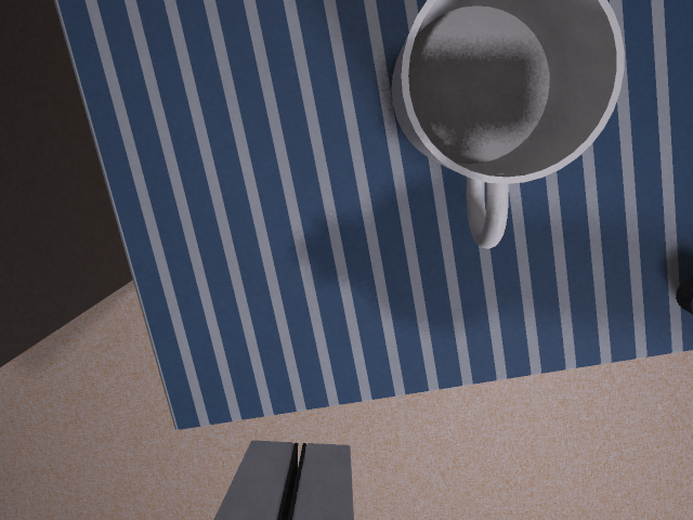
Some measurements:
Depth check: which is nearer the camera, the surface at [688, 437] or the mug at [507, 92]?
The mug at [507, 92], I think.
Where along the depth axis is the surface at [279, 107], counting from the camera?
It's about 32.8 cm away.
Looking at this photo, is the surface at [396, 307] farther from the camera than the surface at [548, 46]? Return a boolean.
True
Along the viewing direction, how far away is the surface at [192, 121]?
I'd say 33.2 cm.
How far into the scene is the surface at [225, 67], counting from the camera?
It's 32.4 cm away.
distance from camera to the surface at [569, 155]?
Roughly 24.1 cm from the viewpoint.
